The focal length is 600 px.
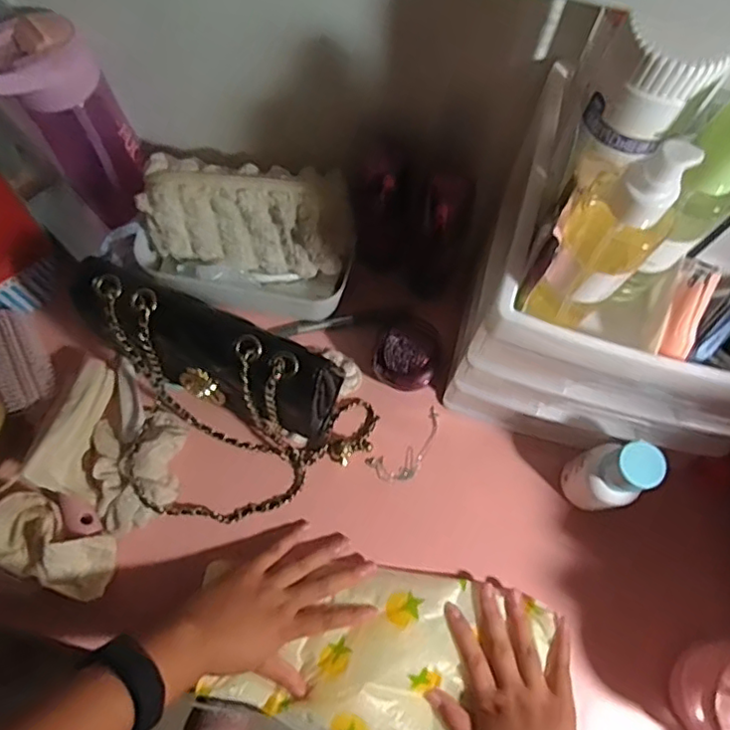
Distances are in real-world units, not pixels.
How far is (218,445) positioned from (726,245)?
0.432 metres

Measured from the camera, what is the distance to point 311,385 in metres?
0.437

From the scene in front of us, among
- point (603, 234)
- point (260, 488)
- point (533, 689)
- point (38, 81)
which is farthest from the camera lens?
point (260, 488)

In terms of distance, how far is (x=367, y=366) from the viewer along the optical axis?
1.887 feet

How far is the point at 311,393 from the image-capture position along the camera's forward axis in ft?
1.442

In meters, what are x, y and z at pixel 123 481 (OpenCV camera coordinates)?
(-0.210, 0.102, 0.526)

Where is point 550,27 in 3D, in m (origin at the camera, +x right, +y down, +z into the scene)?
(0.112, -0.204, 0.364)

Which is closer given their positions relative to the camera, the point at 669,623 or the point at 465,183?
the point at 465,183

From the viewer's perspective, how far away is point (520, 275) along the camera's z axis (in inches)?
14.38

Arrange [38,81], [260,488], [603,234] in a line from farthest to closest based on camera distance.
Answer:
1. [260,488]
2. [38,81]
3. [603,234]

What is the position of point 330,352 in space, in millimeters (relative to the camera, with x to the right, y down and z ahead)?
(-33, -12, 583)

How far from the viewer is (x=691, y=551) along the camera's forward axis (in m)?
0.522

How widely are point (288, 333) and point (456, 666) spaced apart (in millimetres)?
333

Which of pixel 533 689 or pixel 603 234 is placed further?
pixel 533 689

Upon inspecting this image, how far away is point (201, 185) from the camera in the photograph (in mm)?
512

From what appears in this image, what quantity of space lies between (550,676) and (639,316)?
0.993 feet

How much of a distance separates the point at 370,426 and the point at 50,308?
35.2 cm

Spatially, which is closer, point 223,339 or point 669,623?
point 223,339

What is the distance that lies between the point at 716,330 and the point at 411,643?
32.9cm

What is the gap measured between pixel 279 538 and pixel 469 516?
0.173 metres

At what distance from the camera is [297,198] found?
504 mm

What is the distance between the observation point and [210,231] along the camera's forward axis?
53.8 centimetres

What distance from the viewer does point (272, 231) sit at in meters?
0.527
